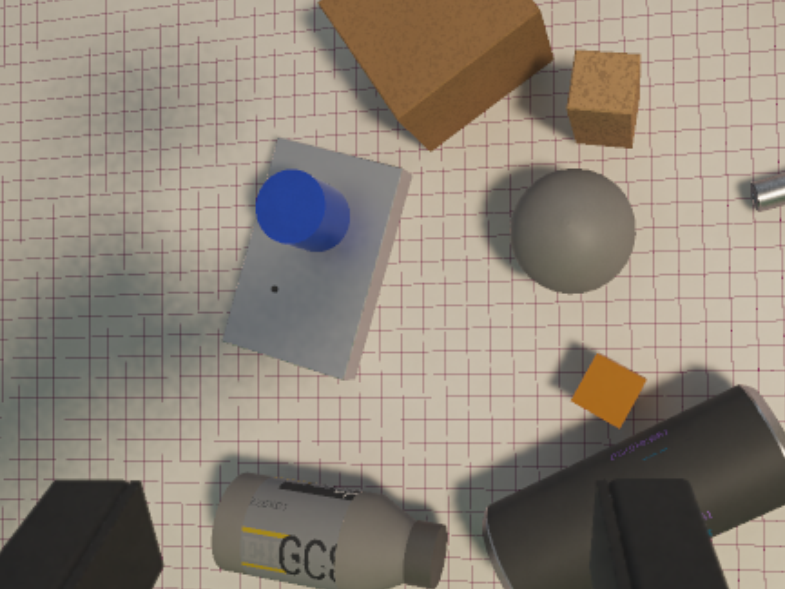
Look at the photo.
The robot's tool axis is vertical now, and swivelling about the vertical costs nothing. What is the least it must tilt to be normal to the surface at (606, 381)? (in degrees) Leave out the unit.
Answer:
0
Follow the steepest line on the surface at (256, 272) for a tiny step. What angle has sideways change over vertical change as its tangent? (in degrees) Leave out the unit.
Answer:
90
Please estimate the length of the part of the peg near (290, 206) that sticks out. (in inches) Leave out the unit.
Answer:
1.3
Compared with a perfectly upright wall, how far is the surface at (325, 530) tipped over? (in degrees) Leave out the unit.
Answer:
66
